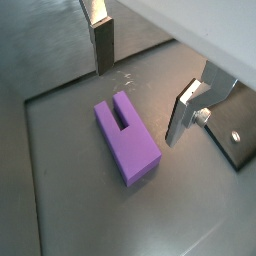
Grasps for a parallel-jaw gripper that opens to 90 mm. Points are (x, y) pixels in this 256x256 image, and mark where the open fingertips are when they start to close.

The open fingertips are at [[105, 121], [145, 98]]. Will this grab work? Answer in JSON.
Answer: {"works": false, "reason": "finger_hits_object"}

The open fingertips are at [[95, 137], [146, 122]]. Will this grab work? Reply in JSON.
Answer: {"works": true}

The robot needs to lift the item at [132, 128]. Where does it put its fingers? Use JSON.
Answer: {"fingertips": [[101, 152], [146, 123]]}

